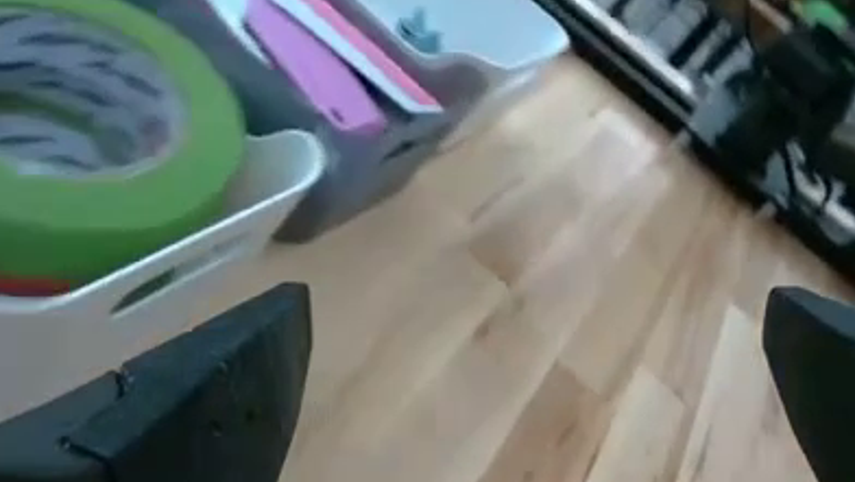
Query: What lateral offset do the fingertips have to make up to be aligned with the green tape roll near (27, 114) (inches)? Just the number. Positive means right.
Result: -8
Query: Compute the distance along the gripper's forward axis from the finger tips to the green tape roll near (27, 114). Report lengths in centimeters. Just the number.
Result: 18
